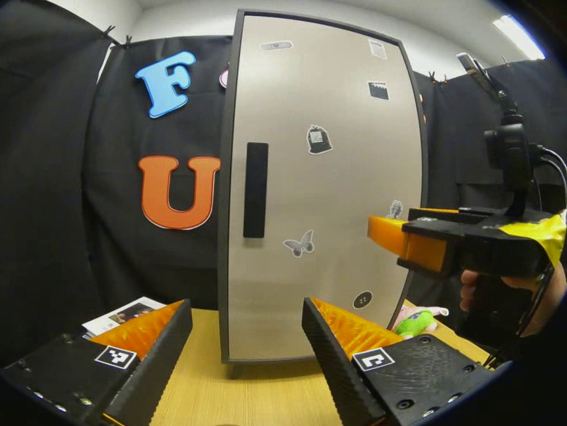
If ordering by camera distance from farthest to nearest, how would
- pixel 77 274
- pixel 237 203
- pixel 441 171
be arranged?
1. pixel 441 171
2. pixel 77 274
3. pixel 237 203

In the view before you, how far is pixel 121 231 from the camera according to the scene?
68.0 centimetres

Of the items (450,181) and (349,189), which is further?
(450,181)

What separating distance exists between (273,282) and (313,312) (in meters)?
0.23

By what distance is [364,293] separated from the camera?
0.40 m

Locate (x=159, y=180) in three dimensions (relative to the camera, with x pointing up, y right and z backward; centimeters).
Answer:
(12.4, -42.2, -70.0)

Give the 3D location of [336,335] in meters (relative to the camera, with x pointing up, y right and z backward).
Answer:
(-0.072, 0.030, -0.103)

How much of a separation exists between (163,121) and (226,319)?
2.467 feet

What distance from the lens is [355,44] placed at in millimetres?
328

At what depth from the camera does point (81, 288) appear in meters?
0.56

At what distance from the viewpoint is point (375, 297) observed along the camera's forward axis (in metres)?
0.40

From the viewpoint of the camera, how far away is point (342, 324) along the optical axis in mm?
114

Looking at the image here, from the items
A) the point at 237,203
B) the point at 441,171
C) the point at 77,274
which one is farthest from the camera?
the point at 441,171

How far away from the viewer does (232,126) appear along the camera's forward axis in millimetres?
311

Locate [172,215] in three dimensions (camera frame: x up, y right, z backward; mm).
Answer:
(-11, -373, -720)

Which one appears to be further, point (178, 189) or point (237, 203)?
point (178, 189)

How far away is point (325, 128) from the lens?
13.27 inches

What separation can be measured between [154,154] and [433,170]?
3.897ft

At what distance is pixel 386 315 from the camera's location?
41.8 centimetres

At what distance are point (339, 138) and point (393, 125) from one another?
0.403 feet

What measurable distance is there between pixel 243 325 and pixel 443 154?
116.2 centimetres

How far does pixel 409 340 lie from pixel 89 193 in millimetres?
944

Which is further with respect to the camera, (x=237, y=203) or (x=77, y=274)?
(x=77, y=274)
